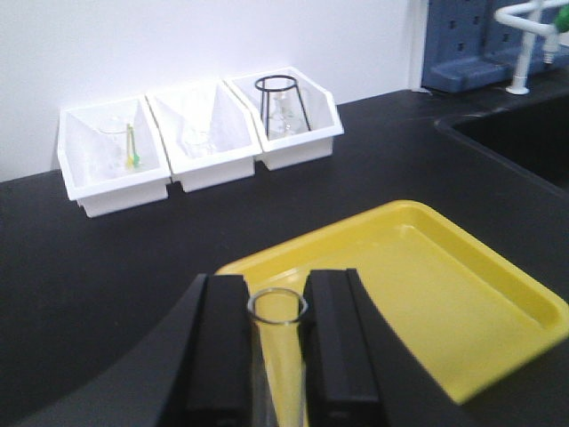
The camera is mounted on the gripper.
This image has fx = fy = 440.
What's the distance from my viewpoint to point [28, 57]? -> It's about 75.9 centimeters away.
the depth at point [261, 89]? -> Looks like 79.6 centimeters.
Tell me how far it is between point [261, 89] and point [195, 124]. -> About 19.6 centimeters apart.
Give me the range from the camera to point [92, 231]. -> It's about 69.3 centimeters away.
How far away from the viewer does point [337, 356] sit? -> That's 8.7 centimeters.
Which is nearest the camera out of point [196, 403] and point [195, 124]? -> Should be point [196, 403].
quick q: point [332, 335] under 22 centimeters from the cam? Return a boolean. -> true
